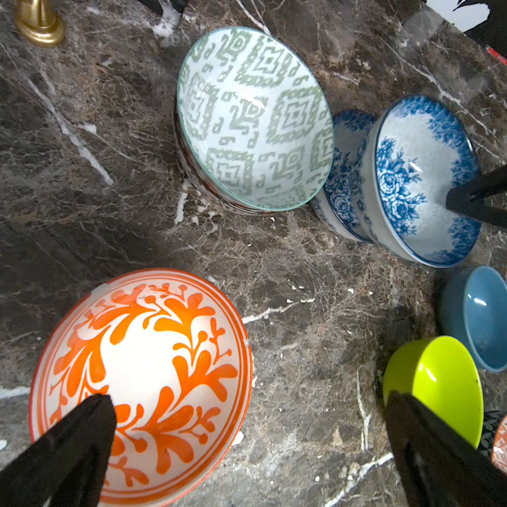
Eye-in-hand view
What's the lateral misalignment of the orange leaf-patterned bowl at pixel (x=140, y=382) relative to the jaws?
Probably 0.072 m to the left.
By how much should the gripper move forward to bring its tips level with the orange leaf-patterned bowl at pixel (x=140, y=382)?
Close to 0.067 m.
